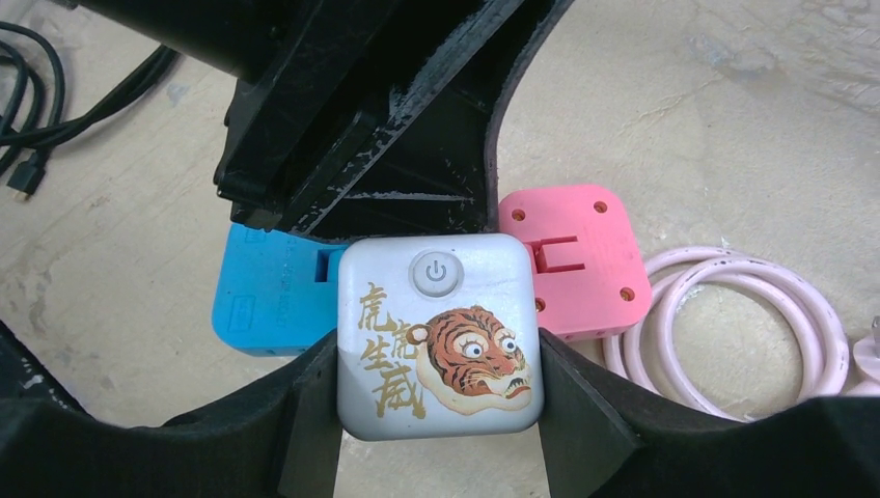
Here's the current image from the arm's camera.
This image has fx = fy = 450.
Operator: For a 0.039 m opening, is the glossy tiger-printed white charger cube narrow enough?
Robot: nope
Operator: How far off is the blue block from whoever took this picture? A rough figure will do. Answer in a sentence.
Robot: I'd say 0.16 m.
